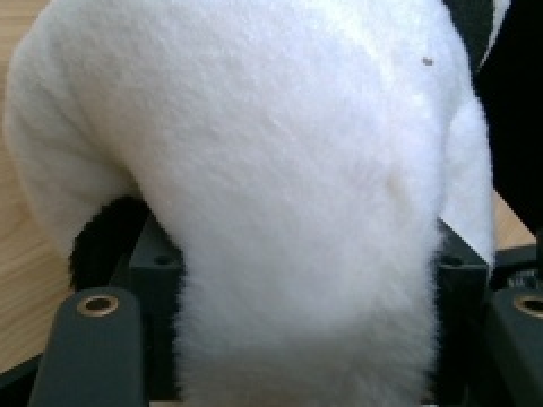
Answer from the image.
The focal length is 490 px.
pixel <234, 154> depth estimate:
7.9cm.
the fur at <304, 322> depth estimate:
7.9cm.
pixel <57, 62> depth estimate:
8.8cm.
pixel <229, 159> depth estimate:
7.9cm.
pixel <329, 41> depth estimate:
8.2cm.
pixel <175, 132> depth estimate:
8.1cm.
pixel <19, 229> vs pixel <84, 360> farther:
Pixel <19, 229>.
